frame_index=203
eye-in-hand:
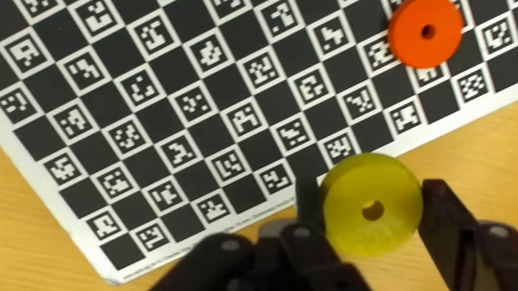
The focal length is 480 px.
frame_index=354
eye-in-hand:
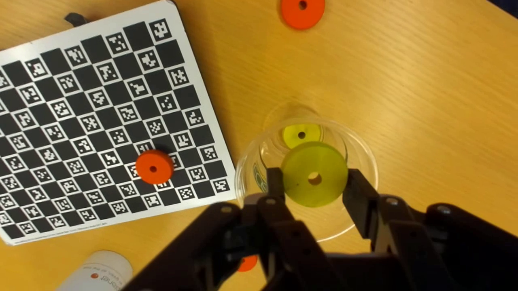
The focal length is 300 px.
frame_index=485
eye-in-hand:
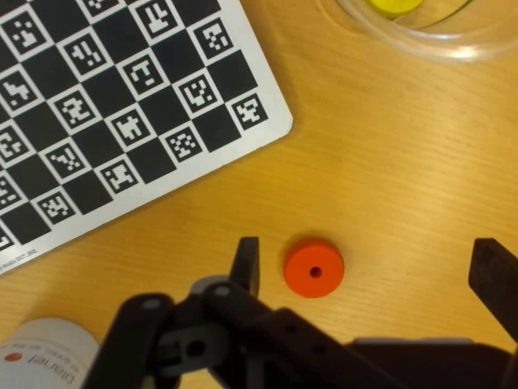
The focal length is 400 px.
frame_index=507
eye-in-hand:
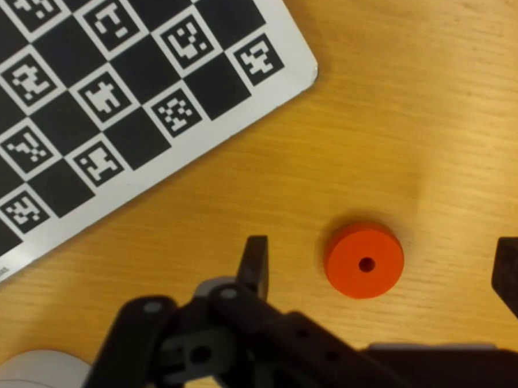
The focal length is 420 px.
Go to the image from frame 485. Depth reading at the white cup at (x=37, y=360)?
21.9 cm
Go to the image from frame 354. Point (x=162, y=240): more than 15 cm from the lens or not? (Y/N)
Y
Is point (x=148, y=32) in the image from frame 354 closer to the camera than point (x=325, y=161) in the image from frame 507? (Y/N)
N
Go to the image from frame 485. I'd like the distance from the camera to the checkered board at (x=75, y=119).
21.4 cm
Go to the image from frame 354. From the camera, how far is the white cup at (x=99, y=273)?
33.3 cm
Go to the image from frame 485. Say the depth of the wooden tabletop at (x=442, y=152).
22.7 cm
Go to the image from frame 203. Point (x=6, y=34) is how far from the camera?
24.1 cm
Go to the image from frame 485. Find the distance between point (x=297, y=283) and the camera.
24.1 cm
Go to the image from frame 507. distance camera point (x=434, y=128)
18.2 cm
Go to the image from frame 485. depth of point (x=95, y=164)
22.2 cm
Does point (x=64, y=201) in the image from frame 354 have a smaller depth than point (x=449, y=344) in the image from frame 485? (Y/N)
N
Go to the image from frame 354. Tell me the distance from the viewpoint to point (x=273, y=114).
29.3 cm
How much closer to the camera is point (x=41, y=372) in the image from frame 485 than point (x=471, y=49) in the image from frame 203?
3.9 cm
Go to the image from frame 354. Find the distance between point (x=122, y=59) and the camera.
25.9 cm
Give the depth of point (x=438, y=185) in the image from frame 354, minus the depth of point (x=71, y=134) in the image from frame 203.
5.4 cm
